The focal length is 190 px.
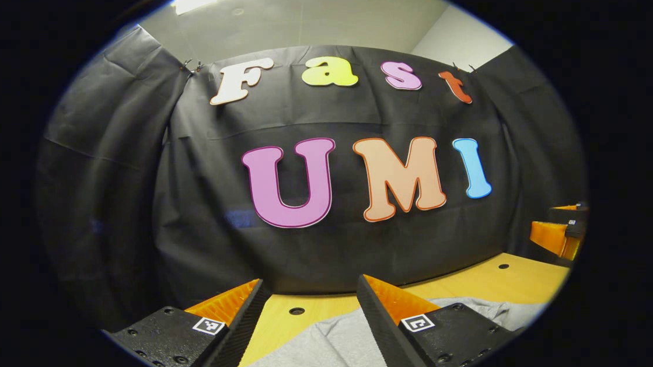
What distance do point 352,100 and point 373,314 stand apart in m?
0.728

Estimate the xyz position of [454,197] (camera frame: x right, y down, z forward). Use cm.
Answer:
(49.4, 4.9, 59.2)

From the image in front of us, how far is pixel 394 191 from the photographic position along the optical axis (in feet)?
1.969

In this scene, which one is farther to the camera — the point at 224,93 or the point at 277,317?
the point at 224,93

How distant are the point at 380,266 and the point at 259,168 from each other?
56.8 cm

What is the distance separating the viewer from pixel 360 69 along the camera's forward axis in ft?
2.251

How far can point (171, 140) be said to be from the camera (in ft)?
1.689

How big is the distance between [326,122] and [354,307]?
71.0cm

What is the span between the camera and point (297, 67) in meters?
0.673

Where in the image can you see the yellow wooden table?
(496, 281)

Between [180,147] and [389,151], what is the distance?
76.4 cm

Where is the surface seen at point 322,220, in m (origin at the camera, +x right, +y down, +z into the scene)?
(-0.012, 0.132, 0.578)

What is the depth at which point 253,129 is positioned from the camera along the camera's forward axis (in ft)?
1.973

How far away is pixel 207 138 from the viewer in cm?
57.5

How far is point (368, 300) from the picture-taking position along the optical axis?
10.4 cm

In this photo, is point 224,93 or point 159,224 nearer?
point 159,224

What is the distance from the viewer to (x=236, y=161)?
584 mm

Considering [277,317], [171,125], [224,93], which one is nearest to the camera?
[277,317]
